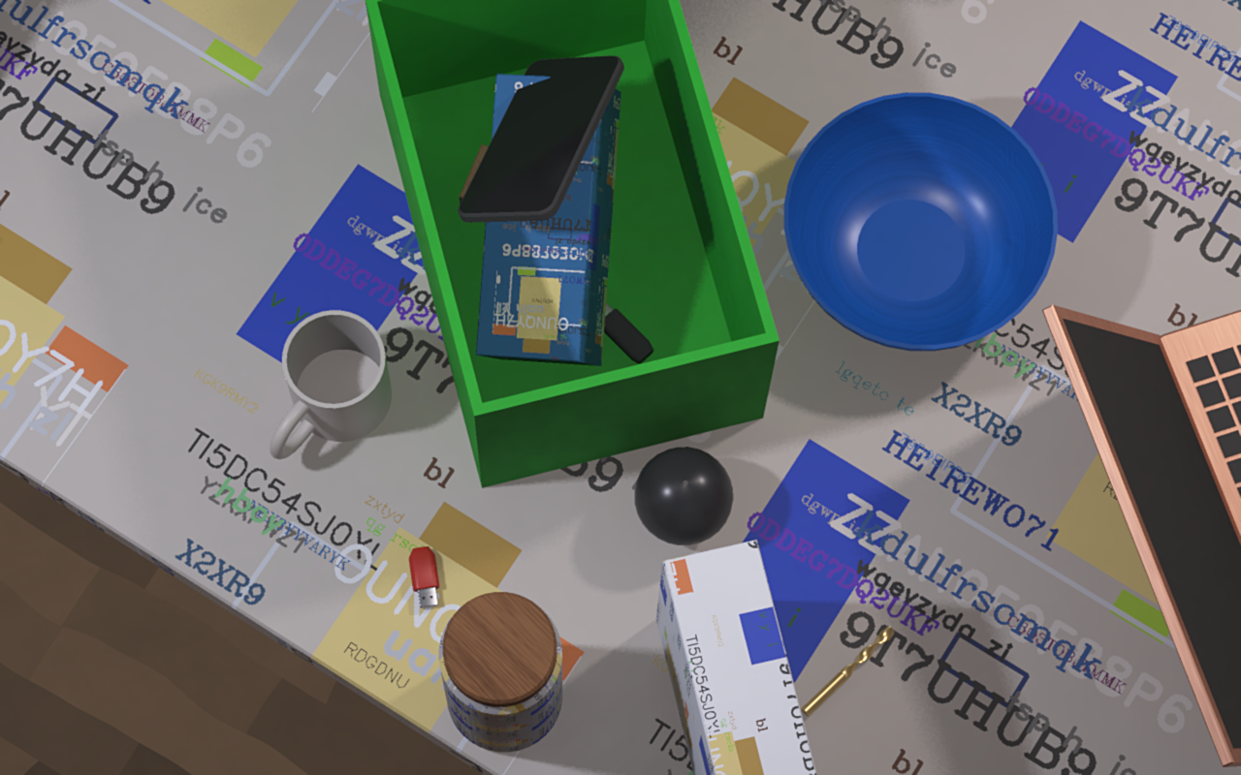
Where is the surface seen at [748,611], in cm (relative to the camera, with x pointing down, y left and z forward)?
(14.0, -8.0, 188.7)

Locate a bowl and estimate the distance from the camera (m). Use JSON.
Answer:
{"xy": [920, 221], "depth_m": 2.135}

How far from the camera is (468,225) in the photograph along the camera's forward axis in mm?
2130

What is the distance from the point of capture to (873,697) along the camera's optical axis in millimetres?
2036

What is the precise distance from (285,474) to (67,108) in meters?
0.315

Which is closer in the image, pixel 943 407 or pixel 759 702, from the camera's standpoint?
pixel 759 702

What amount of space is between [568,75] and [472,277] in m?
0.176

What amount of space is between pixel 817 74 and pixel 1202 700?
56.1cm

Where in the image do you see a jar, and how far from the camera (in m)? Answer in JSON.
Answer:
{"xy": [502, 671], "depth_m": 1.881}

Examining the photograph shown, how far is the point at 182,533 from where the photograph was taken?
2.063 metres

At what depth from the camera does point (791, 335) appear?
211.2 centimetres

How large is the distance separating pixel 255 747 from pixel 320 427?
658mm

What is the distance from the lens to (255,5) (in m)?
2.181

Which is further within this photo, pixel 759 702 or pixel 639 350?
pixel 639 350

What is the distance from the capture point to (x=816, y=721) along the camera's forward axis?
203.1 centimetres

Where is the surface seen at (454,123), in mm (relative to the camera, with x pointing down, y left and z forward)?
(-187, 118, 2153)

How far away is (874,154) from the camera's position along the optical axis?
2.130 m

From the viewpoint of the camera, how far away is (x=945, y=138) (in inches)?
83.63
